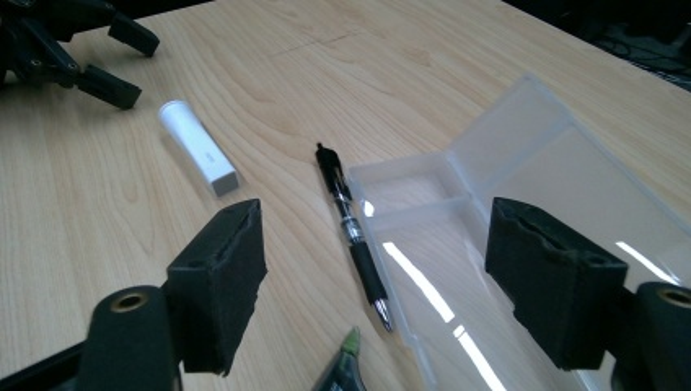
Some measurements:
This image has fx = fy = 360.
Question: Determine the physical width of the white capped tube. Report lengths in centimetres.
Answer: 1.9 cm

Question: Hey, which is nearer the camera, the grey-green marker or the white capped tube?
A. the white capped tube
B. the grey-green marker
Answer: B. the grey-green marker

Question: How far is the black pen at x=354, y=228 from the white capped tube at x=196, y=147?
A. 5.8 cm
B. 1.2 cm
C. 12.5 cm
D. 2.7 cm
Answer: C. 12.5 cm

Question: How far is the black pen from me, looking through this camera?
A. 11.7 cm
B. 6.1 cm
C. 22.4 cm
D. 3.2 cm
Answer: C. 22.4 cm

